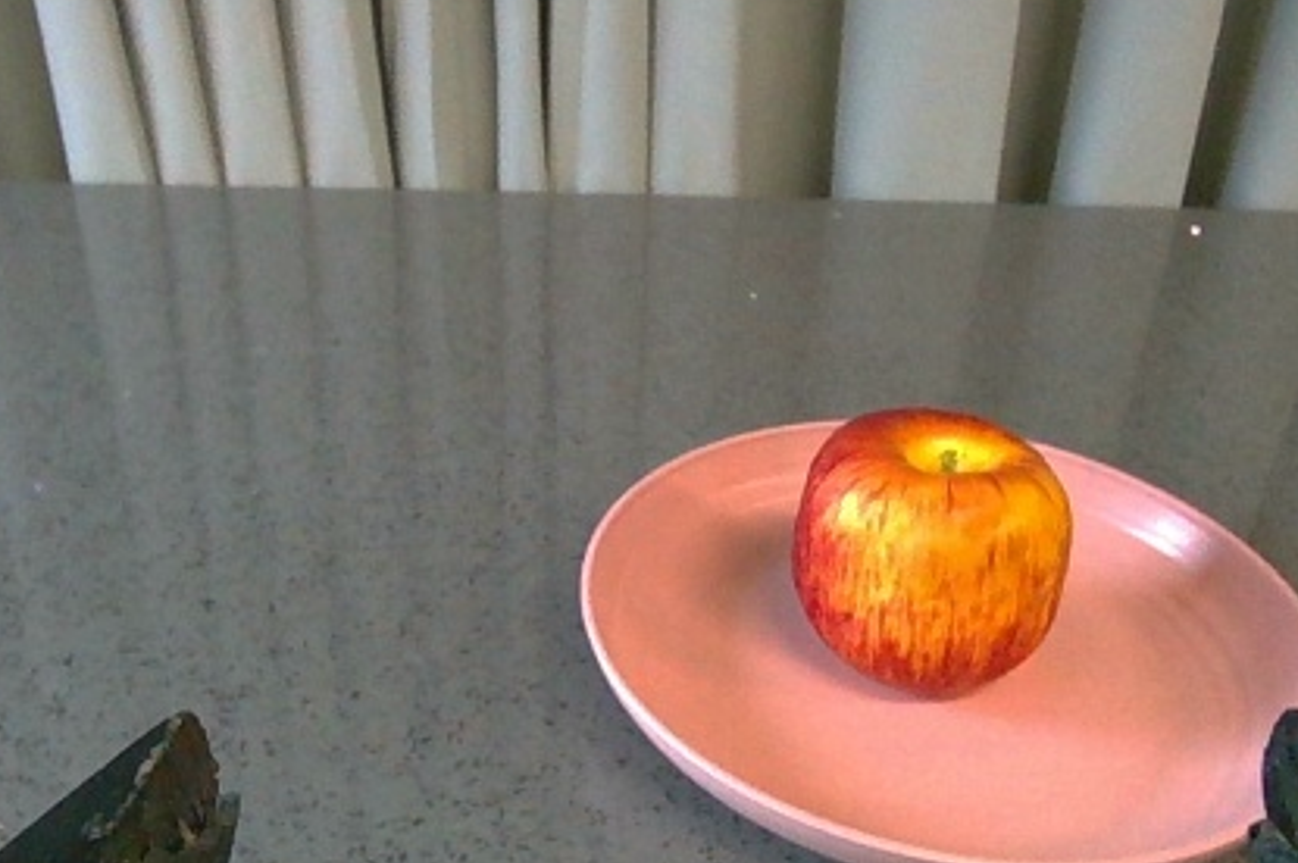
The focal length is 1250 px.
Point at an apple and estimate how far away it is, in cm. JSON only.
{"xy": [933, 551], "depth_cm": 30.1}
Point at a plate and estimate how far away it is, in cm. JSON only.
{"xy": [1108, 783], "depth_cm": 30.9}
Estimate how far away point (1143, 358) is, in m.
0.55
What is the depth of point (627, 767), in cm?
31.6
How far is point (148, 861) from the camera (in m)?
0.08
